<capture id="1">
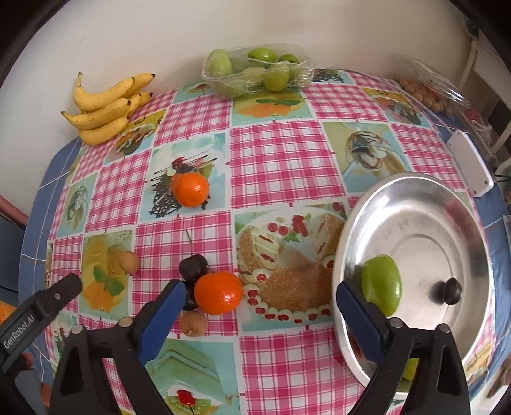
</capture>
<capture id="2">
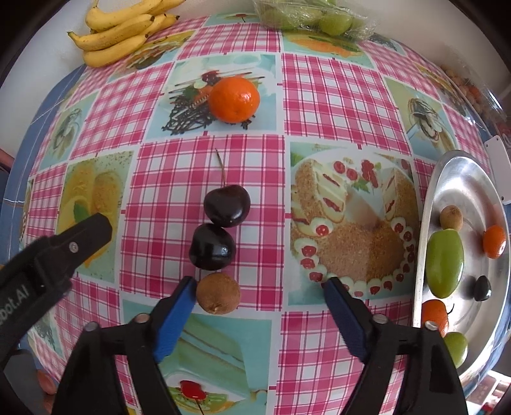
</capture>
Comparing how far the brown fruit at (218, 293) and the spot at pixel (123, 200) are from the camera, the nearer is the brown fruit at (218, 293).
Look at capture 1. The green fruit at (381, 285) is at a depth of 13.2 centimeters.
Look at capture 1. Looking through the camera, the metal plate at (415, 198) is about 17.3 centimeters away.
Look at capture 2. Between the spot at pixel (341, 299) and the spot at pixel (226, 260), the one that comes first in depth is the spot at pixel (341, 299).
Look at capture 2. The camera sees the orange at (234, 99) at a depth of 11.3 centimeters.
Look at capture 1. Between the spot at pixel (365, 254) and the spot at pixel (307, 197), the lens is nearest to the spot at pixel (365, 254).
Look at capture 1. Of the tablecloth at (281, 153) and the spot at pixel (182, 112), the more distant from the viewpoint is the spot at pixel (182, 112).
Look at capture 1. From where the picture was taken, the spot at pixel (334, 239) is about 18.1 centimeters away.
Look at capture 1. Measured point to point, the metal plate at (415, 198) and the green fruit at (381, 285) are 12.1 centimeters apart.
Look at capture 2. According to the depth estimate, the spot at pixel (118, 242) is 12.6 centimeters from the camera.
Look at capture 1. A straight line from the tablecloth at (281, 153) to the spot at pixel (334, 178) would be 7.0 centimeters long.
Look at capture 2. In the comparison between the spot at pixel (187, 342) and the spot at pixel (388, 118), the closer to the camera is the spot at pixel (187, 342).
